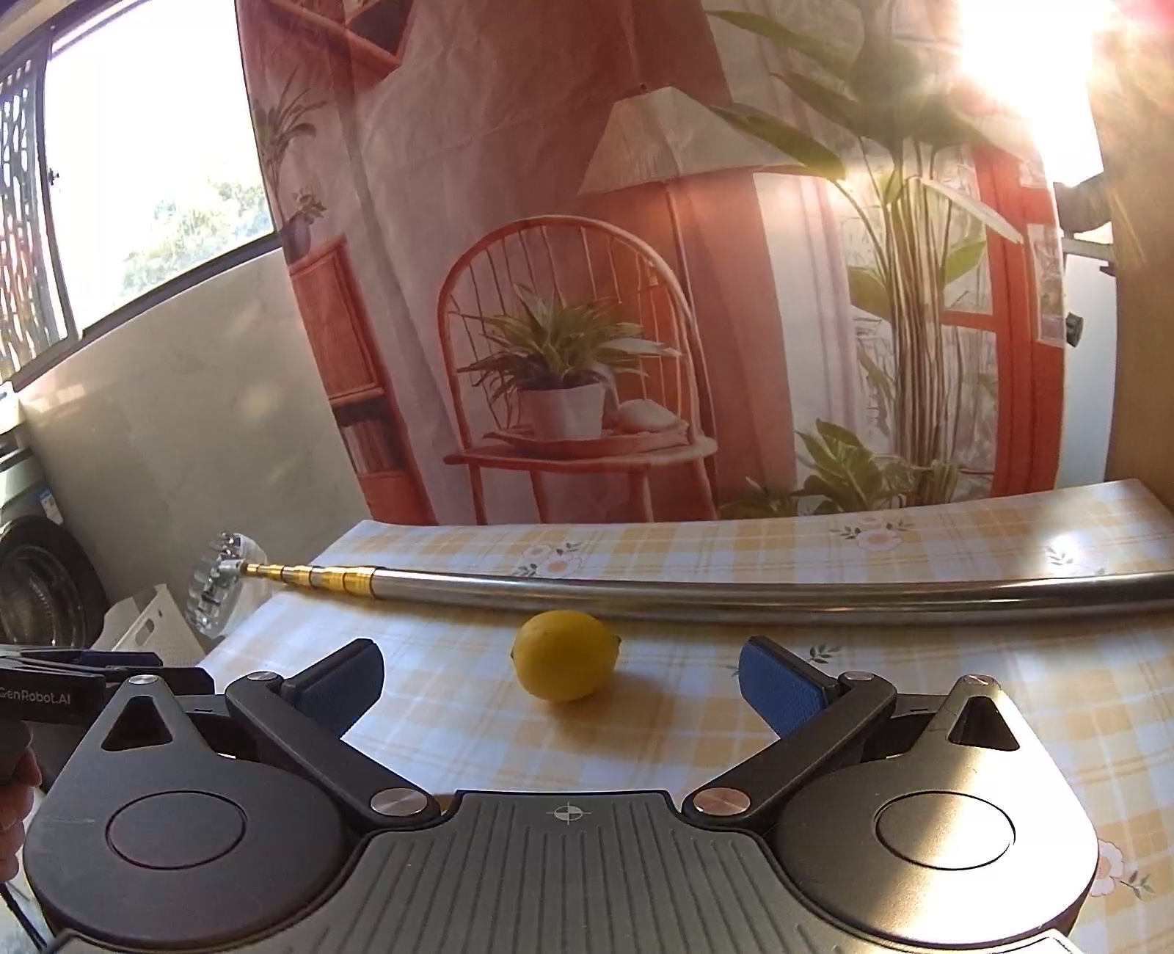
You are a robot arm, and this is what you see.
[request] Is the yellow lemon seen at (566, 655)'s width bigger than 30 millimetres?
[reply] Yes.
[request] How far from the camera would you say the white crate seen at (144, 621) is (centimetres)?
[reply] 94.6 centimetres.
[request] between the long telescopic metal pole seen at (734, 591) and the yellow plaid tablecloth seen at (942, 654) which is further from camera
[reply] The long telescopic metal pole.
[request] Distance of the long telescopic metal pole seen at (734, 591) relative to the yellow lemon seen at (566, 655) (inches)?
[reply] 4.6 inches.
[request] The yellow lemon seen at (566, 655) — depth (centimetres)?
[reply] 29.9 centimetres.
